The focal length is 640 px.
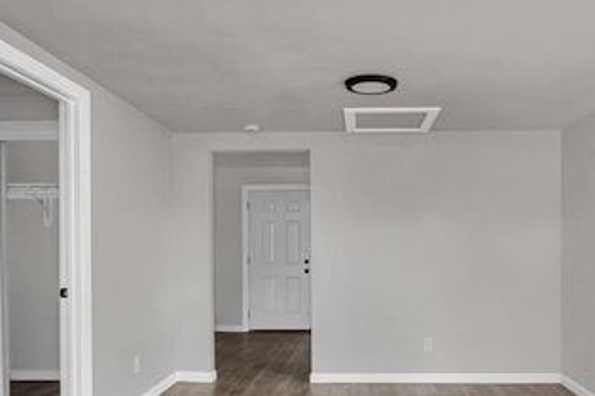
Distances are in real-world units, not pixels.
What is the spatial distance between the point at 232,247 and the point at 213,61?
19.5ft

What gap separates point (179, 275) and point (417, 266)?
6.94 ft

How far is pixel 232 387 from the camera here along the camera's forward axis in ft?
18.1

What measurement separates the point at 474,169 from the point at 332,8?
3091 mm

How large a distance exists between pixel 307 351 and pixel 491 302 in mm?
2711

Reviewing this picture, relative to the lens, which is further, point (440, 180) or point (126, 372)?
point (440, 180)

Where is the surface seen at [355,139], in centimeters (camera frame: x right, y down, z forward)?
(52, -50, 567)

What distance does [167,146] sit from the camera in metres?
5.74

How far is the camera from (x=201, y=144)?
5.85m

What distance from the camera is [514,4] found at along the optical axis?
9.15 feet

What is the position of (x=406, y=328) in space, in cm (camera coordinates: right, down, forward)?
(96, 115, 552)

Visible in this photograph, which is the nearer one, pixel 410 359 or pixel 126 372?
pixel 126 372

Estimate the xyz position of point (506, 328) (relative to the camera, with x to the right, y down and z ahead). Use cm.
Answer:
(184, 115, 543)

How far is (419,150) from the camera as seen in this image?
5.63 meters

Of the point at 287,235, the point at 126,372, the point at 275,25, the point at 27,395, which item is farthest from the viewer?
the point at 287,235

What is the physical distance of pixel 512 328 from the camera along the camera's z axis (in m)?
5.42

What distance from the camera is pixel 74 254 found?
3.90 meters

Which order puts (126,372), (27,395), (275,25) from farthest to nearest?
(27,395), (126,372), (275,25)

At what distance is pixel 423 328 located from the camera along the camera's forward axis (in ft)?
18.0

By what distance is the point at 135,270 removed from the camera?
4.82 m

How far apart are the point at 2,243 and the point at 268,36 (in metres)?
3.30

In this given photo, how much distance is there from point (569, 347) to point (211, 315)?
310 centimetres
